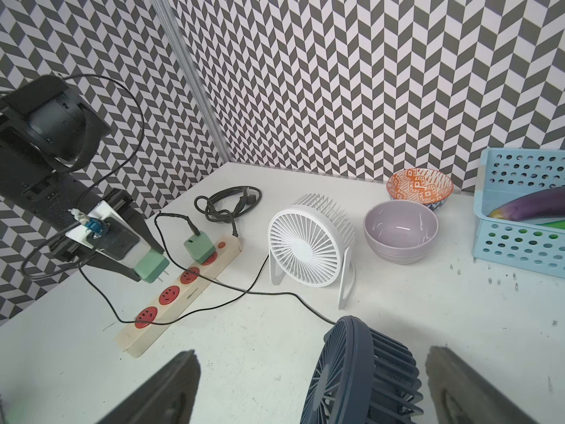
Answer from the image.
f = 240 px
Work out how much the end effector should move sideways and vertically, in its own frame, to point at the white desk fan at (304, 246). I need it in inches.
The alignment correction needed for the white desk fan at (304, 246) in the end effector's frame is 0.4in to the right and 3.7in down.
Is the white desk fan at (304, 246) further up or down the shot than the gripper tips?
In the shot, the white desk fan at (304, 246) appears further up.
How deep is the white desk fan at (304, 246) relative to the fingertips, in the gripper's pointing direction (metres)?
The white desk fan at (304, 246) is 0.224m ahead.
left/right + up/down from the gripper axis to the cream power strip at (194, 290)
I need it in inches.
Aligning the claw with the cream power strip at (194, 290) in gripper coordinates takes 7.4in to the left and 8.3in down.
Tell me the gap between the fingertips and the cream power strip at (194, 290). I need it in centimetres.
My estimate: 38.8cm.
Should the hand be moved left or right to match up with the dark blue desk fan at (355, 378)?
I'd say right.
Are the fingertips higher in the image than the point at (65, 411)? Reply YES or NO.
YES.
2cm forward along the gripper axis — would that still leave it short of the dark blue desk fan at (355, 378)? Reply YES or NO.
YES
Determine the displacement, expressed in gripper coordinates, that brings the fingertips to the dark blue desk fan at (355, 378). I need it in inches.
Shift 1.6in to the right, 3.1in down and 1.6in forward.
